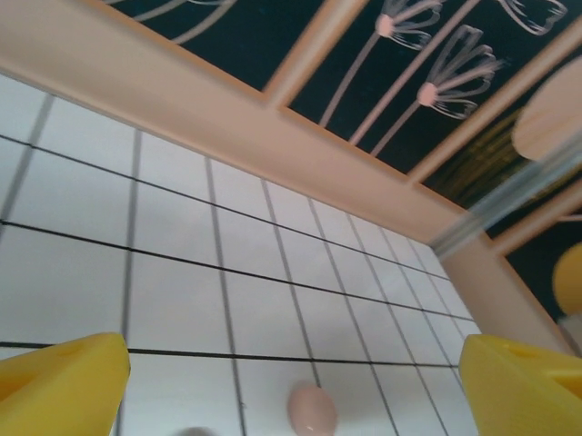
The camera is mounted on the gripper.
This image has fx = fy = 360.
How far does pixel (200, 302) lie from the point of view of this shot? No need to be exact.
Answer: approx. 35 cm
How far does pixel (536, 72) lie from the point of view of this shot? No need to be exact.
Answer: approx. 59 cm
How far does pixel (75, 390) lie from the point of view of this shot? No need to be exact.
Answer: approx. 7 cm
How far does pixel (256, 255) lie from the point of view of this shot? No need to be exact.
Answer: approx. 45 cm
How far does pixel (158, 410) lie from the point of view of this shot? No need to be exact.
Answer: approx. 27 cm
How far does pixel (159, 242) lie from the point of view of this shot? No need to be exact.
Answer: approx. 37 cm
